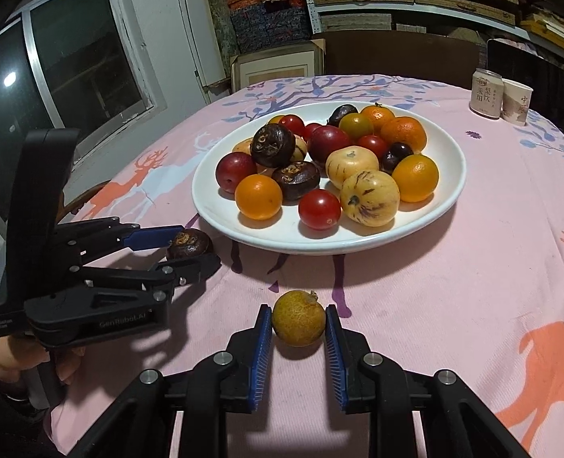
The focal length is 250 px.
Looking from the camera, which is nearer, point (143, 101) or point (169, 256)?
point (169, 256)

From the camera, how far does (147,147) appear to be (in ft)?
3.972

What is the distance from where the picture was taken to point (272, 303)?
15.5cm

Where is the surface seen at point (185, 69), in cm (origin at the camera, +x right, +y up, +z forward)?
(-60.5, 99.2, 122.3)

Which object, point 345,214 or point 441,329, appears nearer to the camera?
point 441,329

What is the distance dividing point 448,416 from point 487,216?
189 mm

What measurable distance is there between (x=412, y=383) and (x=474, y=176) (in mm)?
235

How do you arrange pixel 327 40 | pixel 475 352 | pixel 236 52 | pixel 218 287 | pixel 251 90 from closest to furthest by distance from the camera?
1. pixel 475 352
2. pixel 218 287
3. pixel 251 90
4. pixel 327 40
5. pixel 236 52

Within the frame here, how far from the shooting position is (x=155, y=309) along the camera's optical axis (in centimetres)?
10.9

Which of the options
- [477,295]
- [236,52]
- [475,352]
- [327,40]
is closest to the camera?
[475,352]

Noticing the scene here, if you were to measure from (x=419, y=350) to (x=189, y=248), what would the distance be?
17.0cm

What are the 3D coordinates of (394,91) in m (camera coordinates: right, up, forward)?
(0.224, 0.291, 0.420)

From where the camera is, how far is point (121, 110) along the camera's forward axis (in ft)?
3.544

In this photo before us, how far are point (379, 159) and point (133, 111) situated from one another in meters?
1.476

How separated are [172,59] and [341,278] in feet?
5.230

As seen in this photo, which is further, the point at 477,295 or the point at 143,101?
the point at 143,101

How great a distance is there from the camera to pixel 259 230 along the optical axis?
0.192m

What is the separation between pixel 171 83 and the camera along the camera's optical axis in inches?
47.03

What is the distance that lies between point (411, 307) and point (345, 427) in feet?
0.262

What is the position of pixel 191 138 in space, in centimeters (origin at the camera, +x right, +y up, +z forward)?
(-15.9, 15.9, 39.3)

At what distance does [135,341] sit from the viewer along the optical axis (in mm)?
151

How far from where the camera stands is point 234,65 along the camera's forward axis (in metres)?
1.389

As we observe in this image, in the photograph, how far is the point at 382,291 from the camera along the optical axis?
0.465ft
